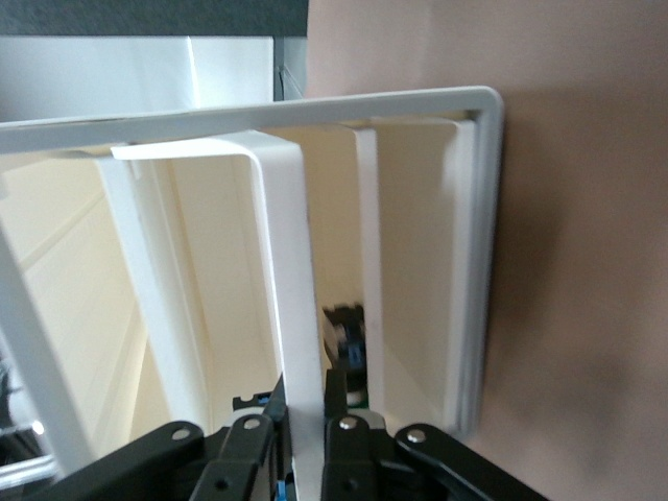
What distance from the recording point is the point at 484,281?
28.8cm

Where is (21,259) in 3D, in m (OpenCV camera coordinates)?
(-0.174, 0.002, 0.221)

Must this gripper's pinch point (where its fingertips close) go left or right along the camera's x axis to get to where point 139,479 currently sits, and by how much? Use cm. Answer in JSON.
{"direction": "left", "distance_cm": 3.7}

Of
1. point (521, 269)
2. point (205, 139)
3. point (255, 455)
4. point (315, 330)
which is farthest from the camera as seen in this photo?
point (521, 269)

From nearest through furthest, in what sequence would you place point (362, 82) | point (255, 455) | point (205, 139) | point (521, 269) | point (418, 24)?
1. point (255, 455)
2. point (205, 139)
3. point (521, 269)
4. point (418, 24)
5. point (362, 82)

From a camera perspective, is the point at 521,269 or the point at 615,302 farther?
the point at 521,269

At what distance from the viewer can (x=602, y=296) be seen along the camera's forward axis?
8.16 inches

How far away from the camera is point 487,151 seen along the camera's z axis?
10.02 inches

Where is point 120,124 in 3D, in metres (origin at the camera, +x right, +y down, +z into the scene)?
(-0.101, -0.061, 0.187)

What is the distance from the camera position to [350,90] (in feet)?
1.609

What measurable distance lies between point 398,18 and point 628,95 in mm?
240

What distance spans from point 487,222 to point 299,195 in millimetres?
194

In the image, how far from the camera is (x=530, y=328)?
260mm

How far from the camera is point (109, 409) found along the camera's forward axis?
30.9 centimetres

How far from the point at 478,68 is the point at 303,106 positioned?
0.138 m

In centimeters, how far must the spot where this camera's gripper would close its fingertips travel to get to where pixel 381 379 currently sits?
13.7

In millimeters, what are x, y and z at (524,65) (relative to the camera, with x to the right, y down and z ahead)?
(109, -111, 234)

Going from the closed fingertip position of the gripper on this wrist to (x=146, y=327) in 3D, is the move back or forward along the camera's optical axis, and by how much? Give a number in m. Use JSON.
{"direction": "forward", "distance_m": 0.074}

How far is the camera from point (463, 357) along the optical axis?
31.0 centimetres

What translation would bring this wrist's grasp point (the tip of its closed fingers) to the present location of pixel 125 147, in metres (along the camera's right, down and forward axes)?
(-0.091, -0.114, 0.028)

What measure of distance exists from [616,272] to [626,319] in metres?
0.023

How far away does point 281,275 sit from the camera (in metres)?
0.120

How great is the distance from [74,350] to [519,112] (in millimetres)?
325

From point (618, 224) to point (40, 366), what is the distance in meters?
0.306

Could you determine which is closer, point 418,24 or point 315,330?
point 315,330

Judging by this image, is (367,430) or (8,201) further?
(8,201)

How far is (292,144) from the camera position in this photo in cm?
11.7
